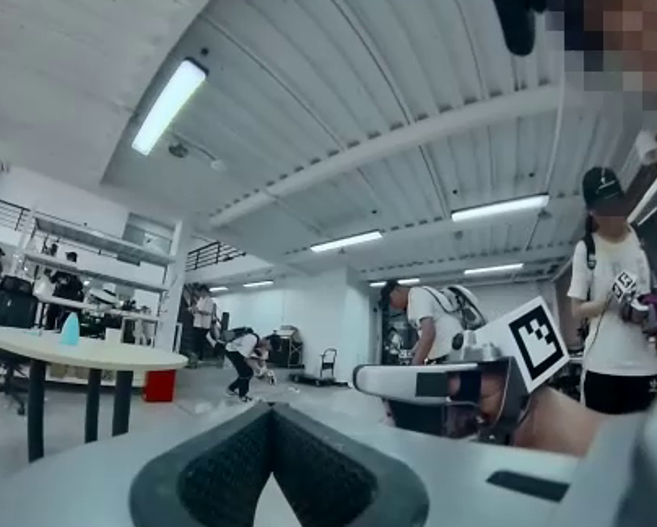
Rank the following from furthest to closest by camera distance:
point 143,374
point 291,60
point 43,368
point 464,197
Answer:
point 464,197, point 143,374, point 291,60, point 43,368

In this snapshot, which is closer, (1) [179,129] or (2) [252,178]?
(1) [179,129]

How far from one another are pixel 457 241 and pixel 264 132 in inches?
152.18

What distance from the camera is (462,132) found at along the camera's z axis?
2274 millimetres

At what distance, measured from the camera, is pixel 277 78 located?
1739 millimetres

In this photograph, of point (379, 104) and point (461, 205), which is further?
point (461, 205)

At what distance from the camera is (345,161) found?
2571 mm

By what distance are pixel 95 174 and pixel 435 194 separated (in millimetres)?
4660

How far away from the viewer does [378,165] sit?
2793 mm

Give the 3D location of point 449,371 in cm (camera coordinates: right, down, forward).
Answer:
(9.7, 8.1, 17.8)

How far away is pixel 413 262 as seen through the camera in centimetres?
567.6

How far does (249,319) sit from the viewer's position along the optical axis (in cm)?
591.8

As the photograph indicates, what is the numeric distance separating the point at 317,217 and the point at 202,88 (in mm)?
2524

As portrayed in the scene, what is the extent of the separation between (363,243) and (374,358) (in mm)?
3307

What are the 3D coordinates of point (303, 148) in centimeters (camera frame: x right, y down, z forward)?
(-23.2, -124.4, 254.9)

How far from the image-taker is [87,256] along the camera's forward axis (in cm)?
510.1

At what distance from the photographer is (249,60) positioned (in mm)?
1556

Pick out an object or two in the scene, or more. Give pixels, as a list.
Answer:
- table [83, 350]
